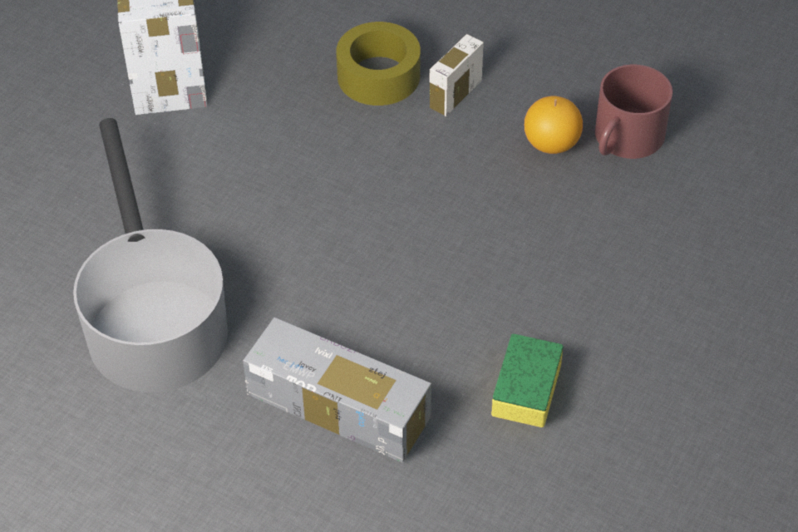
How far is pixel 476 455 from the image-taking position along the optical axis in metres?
1.854

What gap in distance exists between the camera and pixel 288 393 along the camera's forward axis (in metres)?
1.861

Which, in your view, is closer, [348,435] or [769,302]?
[348,435]

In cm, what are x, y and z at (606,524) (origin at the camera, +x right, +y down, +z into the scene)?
(22.5, 28.1, 179.7)

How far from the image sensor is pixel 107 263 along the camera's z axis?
76.81 inches

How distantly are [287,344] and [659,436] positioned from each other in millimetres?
434

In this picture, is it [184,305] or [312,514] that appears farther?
[184,305]

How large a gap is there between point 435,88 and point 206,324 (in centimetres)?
49.9

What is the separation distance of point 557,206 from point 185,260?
0.475 metres

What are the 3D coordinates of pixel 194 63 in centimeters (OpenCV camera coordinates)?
(-26.6, -26.2, 214.5)

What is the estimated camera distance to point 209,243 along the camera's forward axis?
2056 millimetres

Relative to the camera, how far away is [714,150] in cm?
215.2

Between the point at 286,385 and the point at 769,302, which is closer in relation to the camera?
the point at 286,385

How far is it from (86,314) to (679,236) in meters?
0.732

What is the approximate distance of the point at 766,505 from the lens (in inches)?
71.29

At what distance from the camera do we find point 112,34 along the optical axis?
2.300 m

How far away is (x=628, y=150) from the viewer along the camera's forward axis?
2.132m
